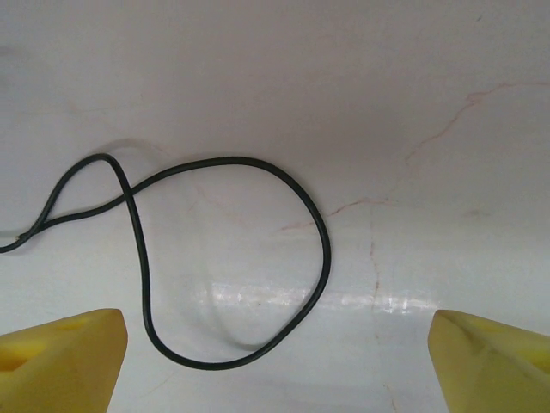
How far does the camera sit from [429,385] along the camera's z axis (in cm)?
14.0

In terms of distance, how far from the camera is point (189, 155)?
14.1cm

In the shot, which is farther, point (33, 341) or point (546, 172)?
point (546, 172)

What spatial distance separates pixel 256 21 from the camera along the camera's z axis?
12.1cm

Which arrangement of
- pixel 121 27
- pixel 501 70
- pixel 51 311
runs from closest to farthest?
1. pixel 501 70
2. pixel 121 27
3. pixel 51 311

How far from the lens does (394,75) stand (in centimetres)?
11.5

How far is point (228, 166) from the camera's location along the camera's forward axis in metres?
0.138

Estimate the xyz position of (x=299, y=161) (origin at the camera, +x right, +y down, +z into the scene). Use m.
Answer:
(0.010, -0.017, 0.130)

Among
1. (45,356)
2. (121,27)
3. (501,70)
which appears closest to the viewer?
(45,356)

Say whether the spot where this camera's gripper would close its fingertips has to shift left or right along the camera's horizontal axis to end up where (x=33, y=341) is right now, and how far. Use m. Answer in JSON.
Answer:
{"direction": "left", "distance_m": 0.053}

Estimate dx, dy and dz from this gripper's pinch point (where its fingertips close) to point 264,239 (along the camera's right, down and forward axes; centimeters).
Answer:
(-0.5, -2.0, 4.8)

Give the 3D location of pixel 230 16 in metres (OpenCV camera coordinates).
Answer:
(-0.016, -0.070, 0.123)

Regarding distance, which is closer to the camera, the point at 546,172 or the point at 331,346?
the point at 546,172

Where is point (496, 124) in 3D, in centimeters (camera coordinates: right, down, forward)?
(7.4, -2.7, 11.1)

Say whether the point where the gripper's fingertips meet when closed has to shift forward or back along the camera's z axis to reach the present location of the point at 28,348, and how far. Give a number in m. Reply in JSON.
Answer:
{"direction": "back", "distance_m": 0.022}

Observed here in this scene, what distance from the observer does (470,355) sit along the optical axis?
0.077 m

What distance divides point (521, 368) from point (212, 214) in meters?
0.113

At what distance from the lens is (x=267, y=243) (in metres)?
0.142

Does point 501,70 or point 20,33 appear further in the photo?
point 20,33

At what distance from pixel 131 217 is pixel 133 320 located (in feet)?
0.192

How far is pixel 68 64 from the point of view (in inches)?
5.65

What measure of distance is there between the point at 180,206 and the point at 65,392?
0.285 feet

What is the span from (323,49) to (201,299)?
11.7 cm

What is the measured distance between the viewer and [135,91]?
0.139 m

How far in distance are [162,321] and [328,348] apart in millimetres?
81

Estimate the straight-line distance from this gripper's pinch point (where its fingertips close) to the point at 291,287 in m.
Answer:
0.051

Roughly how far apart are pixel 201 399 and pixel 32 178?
13.9 cm
